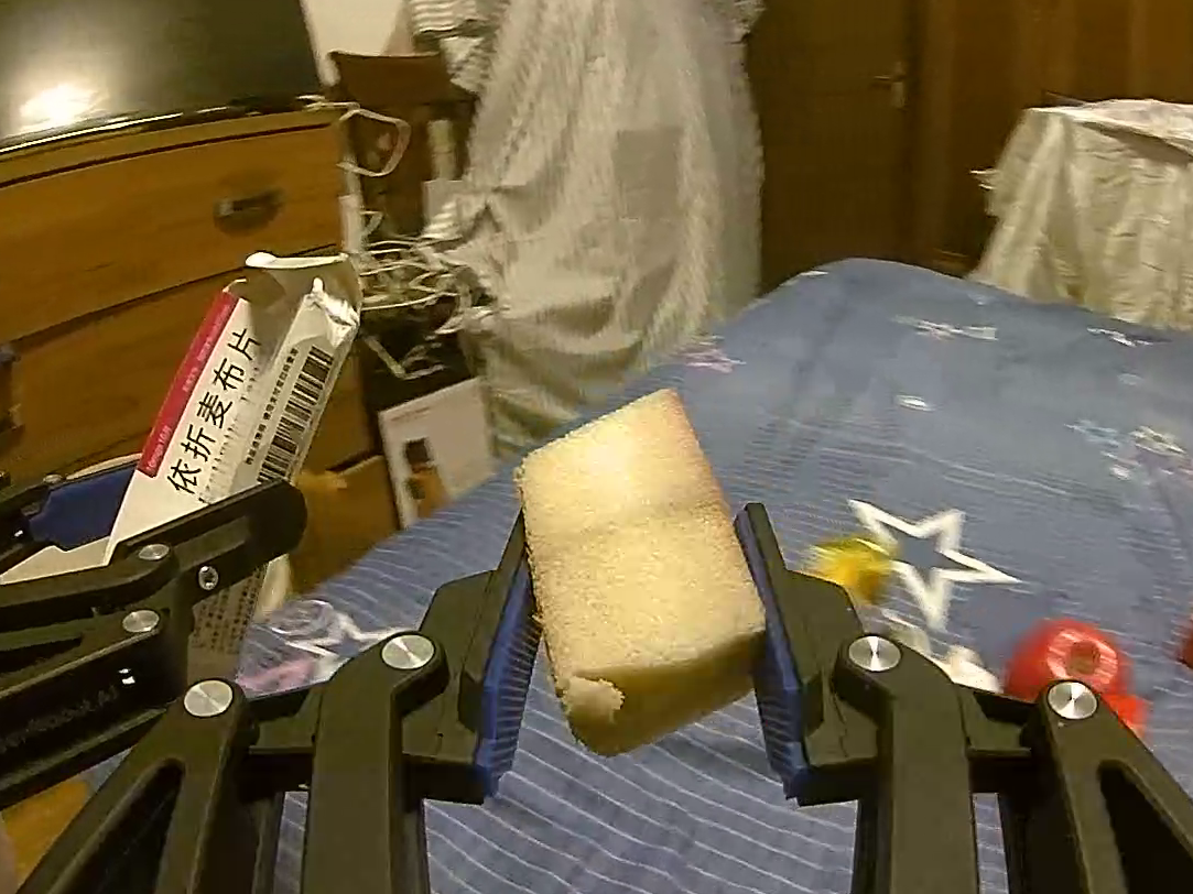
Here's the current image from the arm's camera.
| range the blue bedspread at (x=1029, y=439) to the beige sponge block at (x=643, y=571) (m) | 0.688 |
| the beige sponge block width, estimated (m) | 0.031 |
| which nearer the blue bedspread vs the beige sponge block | beige sponge block |
